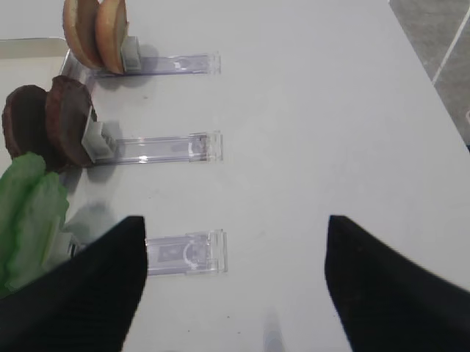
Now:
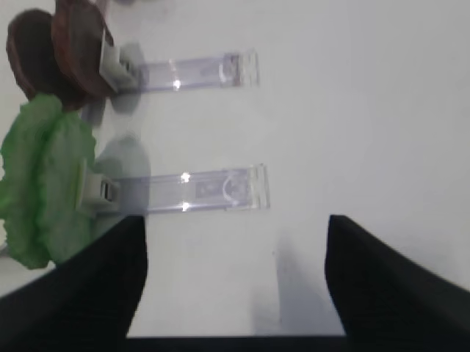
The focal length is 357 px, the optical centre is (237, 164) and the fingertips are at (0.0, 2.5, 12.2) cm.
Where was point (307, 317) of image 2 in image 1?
out of view
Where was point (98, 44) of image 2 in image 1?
[84, 118]
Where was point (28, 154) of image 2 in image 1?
[13, 200]
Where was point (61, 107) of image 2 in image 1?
[44, 168]
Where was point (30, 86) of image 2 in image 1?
[17, 149]
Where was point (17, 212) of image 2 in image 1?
out of view
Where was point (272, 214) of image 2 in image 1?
[229, 279]
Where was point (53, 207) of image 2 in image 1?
[25, 254]
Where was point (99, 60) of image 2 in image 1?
[83, 132]
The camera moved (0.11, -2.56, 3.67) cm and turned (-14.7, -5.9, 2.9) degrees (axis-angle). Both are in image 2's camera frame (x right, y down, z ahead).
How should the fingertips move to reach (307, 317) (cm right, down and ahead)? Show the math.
Match in image 1: out of view, so can't triangulate
Depth by eye ≈ 26.6 cm
Right of the camera = (x - centre x) × depth / focal length = (307 - 237) × 26.6 / 357 = 5.2 cm
Down from the camera = (y - centre y) × depth / focal length = (317 - 164) × 26.6 / 357 = 11.4 cm
Offset = (right, down, depth) - fingertips = (5.2, 11.4, 26.6) - (0.0, 2.5, 12.2) = (5.2, 8.9, 14.4) cm
Between the fingers? no
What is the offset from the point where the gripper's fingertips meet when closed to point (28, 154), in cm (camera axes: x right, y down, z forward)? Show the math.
Match in image 1: (13, 200)
Lens distortion: small
Without the rotation = (13, 200) rotated by (14.7, 5.9, -2.9) degrees = (60, 118)
Disparity in y = 118 - 154 = -36 px
Pixels from centre = 118 - 164 = -46 px
Depth = (focal length × move down - pixels from centre × move ahead) / disparity = (357 × (-2.56) - (-46) × 3.67) / (-36) = (-913.92 - (-168.82)) / (-36) = -745.1 / (-36) = 20.7 cm
Right of the camera ≈ -11.9 cm
Down from the camera ≈ -0.6 cm
Offset = (right, down, depth) - fingertips = (-11.9, -0.6, 20.7) - (0.0, 2.5, 12.2) = (-11.9, -3.1, 8.5) cm
Between the fingers? no
